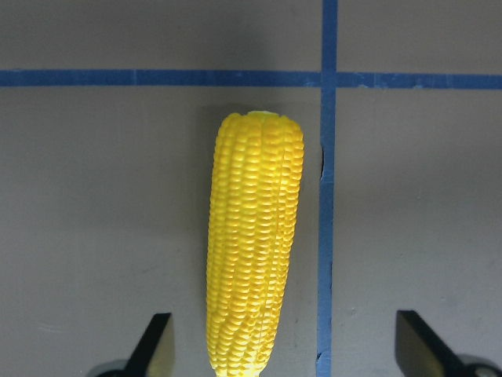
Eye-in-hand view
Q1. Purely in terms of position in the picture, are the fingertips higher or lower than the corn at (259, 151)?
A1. lower

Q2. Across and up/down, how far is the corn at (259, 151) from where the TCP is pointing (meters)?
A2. 0.009 m to the left, then 0.074 m up

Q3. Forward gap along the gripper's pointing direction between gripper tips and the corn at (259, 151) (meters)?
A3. 0.036 m

